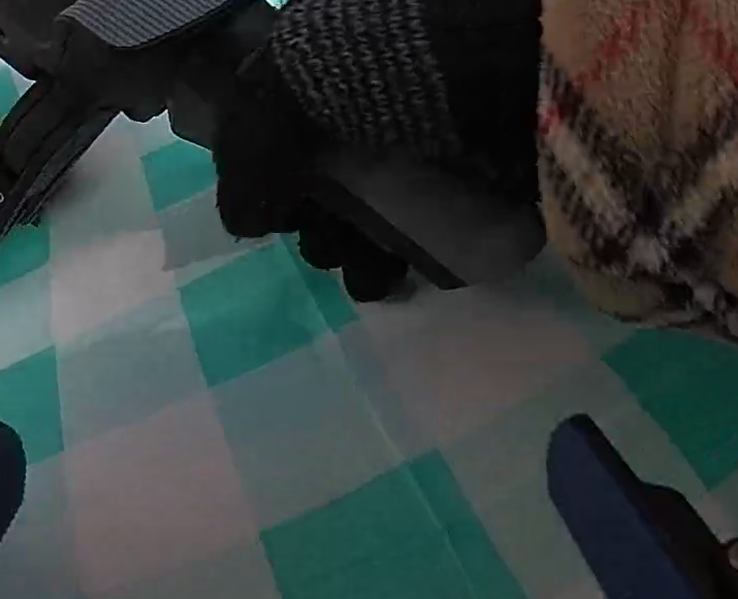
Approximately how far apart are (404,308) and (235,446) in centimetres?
7.2

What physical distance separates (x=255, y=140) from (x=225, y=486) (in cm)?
10.2

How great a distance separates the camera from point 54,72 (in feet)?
0.48

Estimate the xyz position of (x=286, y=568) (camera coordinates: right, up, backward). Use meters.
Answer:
(-0.021, -0.074, -0.162)

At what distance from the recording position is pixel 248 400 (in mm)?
204

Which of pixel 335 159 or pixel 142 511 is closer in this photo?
pixel 335 159

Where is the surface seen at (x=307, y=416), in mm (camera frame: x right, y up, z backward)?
(-19, -36, -196)

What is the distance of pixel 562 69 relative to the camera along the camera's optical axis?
11.0cm

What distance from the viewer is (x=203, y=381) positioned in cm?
21.2

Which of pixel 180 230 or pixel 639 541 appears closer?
pixel 639 541

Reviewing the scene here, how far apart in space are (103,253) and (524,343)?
18.8cm

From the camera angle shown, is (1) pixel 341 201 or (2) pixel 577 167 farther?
(1) pixel 341 201

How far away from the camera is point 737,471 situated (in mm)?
152

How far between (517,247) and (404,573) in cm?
8.9

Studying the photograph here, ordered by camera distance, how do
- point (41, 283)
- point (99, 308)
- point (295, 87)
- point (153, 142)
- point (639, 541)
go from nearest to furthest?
1. point (639, 541)
2. point (295, 87)
3. point (99, 308)
4. point (41, 283)
5. point (153, 142)

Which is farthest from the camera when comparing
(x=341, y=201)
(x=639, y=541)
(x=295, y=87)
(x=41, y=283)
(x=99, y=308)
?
(x=41, y=283)

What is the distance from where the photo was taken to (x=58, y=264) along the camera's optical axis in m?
0.27

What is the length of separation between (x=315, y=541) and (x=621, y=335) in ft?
0.36

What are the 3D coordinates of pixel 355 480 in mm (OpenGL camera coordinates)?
(-3, -52, -178)

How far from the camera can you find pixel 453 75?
12.7 centimetres

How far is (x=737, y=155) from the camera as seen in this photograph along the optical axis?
3.67 inches

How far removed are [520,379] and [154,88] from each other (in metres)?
0.14

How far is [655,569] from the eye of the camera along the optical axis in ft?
0.25
